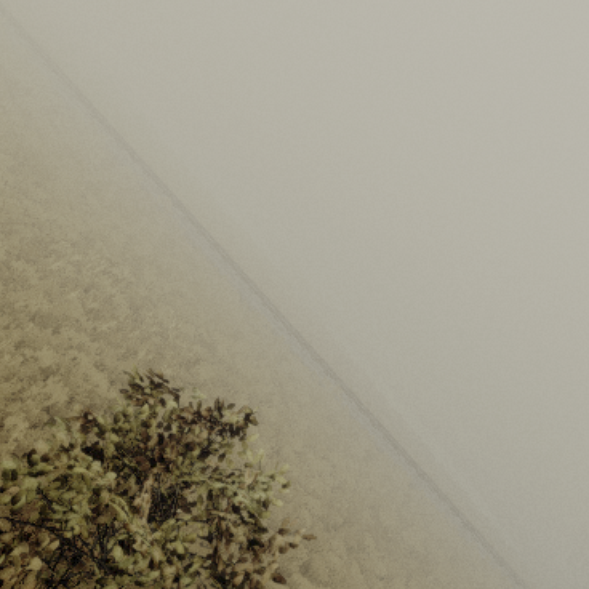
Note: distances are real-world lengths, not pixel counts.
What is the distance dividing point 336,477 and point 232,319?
8.49 metres

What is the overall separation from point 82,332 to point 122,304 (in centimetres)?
214

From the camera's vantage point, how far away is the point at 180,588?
16.5ft

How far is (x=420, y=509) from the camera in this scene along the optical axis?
82.7 feet

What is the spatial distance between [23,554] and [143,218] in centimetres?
1962

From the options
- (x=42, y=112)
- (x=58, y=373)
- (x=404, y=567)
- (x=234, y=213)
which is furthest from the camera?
(x=234, y=213)

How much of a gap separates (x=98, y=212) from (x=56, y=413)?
1079 centimetres

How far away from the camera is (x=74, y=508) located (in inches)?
198

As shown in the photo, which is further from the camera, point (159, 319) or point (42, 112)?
point (42, 112)

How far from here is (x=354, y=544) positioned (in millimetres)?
15009

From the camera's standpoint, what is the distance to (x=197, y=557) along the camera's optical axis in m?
5.86

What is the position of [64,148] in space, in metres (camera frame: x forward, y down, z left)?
(20.54, -5.55, 8.37)

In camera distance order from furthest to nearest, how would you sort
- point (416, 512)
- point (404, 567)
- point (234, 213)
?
point (234, 213), point (416, 512), point (404, 567)

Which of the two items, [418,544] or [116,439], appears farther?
[418,544]

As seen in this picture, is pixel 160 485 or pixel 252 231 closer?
pixel 160 485

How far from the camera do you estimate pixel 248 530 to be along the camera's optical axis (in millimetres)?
5373

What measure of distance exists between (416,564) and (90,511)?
15.2 m

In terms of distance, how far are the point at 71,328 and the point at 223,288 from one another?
1514 cm
